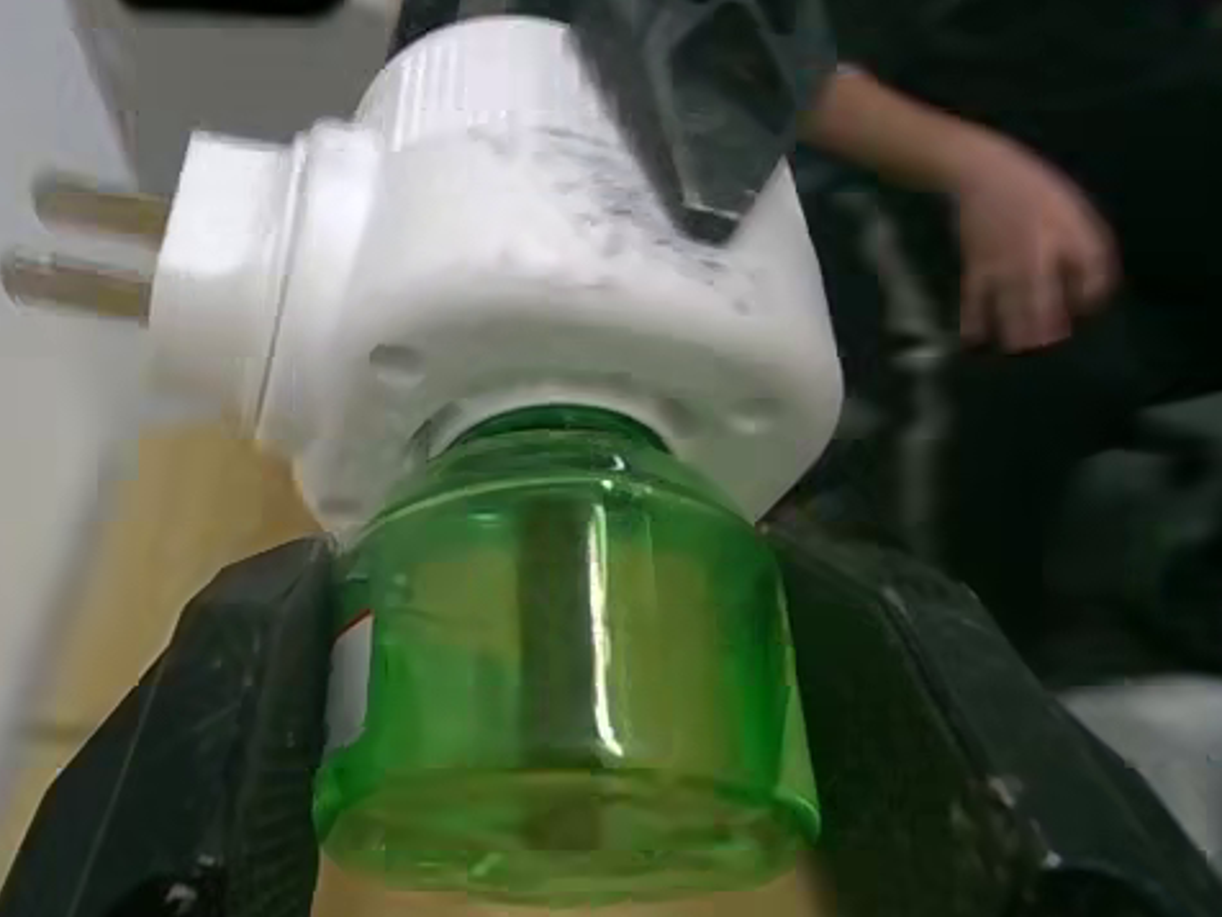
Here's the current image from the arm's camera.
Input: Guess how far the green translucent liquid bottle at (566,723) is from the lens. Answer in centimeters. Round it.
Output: 7 cm
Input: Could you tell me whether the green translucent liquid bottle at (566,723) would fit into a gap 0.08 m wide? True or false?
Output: true
